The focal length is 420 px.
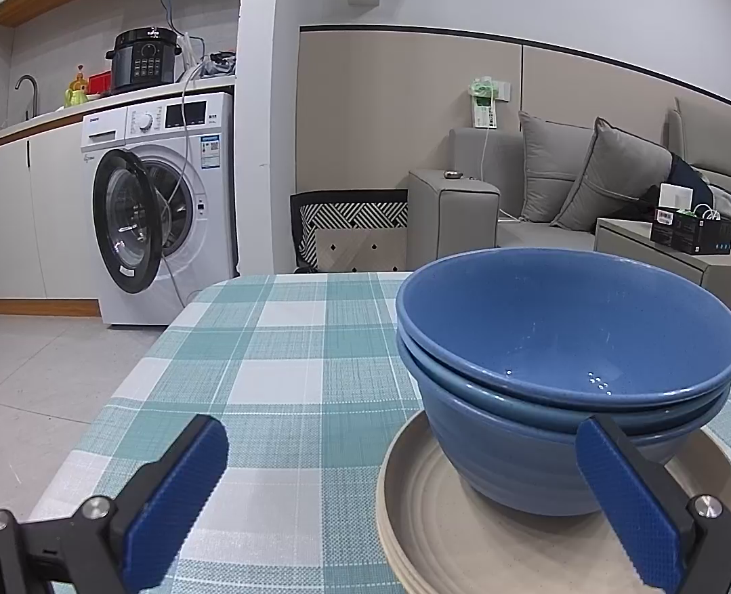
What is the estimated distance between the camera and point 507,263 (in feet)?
0.81

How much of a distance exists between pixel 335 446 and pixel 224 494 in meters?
0.08

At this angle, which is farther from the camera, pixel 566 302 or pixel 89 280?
pixel 89 280

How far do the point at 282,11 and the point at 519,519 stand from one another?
1.61m

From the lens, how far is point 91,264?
1376 millimetres

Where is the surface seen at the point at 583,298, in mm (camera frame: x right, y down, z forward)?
(137, 1, 236)

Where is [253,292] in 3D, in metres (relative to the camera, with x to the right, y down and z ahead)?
(-0.152, -0.005, 0.551)

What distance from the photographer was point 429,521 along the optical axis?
186 millimetres

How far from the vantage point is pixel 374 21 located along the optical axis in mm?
1634

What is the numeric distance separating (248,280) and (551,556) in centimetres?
53.3

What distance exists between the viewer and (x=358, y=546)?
0.618 feet

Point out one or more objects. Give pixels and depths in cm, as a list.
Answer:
- desk [284,360]: 38.2 cm

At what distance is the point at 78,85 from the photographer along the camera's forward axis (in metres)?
1.53

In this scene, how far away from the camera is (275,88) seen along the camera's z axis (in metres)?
1.30

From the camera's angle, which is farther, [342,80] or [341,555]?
[342,80]

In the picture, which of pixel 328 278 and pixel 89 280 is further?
pixel 89 280

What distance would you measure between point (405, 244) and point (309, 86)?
0.88 meters

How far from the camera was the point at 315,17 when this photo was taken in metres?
1.61
